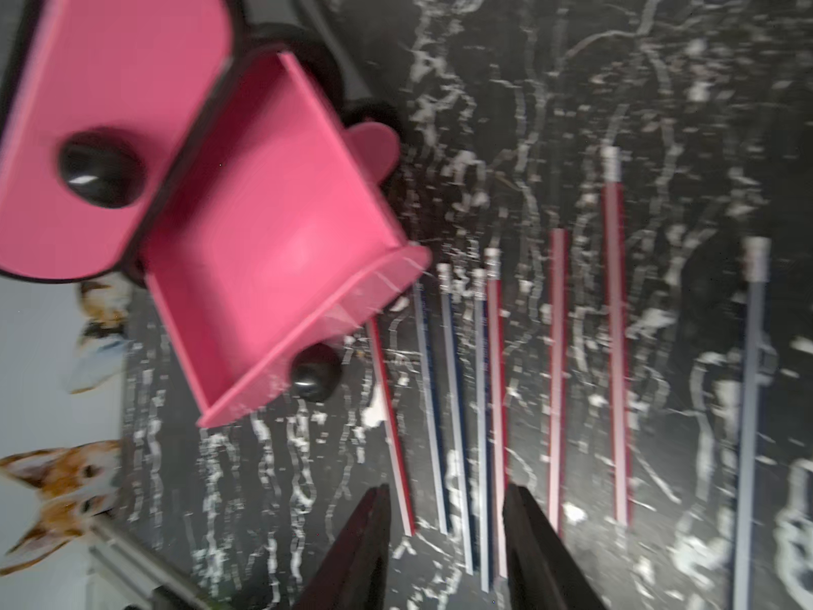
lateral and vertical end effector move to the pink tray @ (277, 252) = left: 11 centimeters, then up: 2 centimeters
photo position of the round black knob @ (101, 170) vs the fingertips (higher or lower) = higher
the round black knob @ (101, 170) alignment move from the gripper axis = left: 15 centimeters, then up: 7 centimeters
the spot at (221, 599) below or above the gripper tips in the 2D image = below
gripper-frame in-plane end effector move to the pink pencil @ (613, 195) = right: 9 centimeters, then up: 6 centimeters
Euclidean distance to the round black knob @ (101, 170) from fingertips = 19 centimeters
